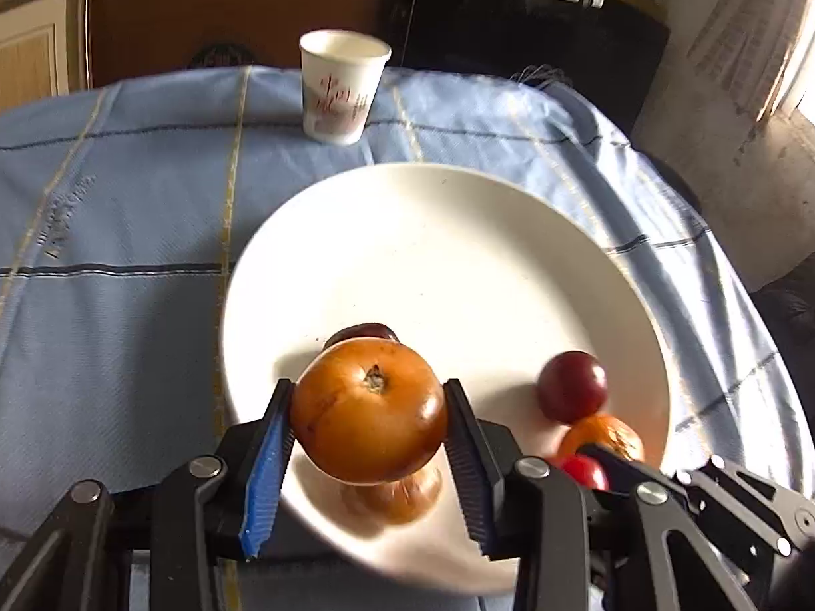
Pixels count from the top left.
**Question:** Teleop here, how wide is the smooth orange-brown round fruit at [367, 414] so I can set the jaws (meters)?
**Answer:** It measures about 0.042 m.

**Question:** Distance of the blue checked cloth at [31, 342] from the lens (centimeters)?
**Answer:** Depth: 17.7 cm.

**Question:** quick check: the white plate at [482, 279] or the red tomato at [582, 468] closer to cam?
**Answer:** I'd say the red tomato.

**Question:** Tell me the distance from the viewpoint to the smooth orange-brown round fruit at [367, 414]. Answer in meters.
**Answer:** Depth: 0.101 m.

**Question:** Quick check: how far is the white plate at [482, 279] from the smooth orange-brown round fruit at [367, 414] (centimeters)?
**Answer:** That's roughly 17.7 cm.

